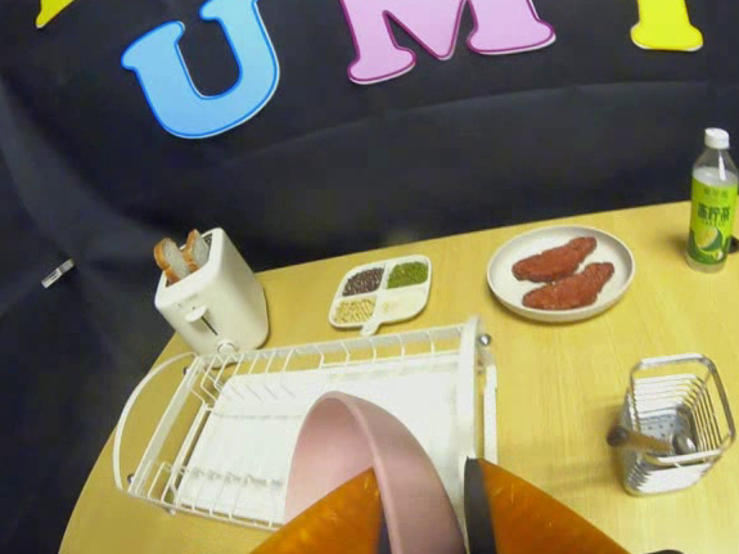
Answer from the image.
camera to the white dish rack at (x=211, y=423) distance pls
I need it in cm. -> About 49.9 cm
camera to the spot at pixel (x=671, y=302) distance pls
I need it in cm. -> About 41.4 cm
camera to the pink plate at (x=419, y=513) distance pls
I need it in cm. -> About 9.6 cm
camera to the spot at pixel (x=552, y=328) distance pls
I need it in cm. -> About 46.1 cm
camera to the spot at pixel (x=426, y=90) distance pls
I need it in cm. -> About 61.2 cm
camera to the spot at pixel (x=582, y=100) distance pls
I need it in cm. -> About 58.2 cm
